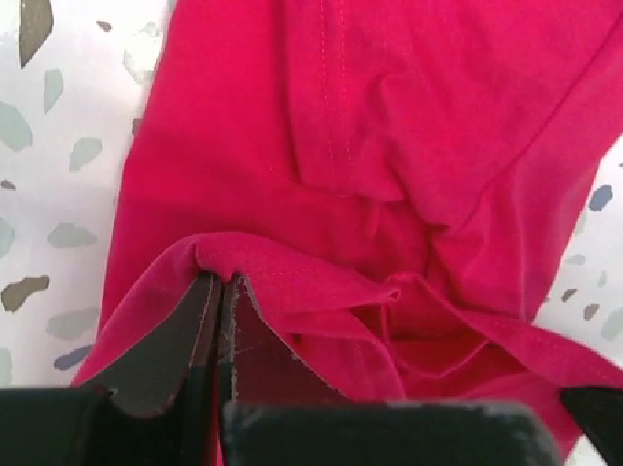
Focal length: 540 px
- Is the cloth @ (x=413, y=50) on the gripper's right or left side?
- My answer: right.
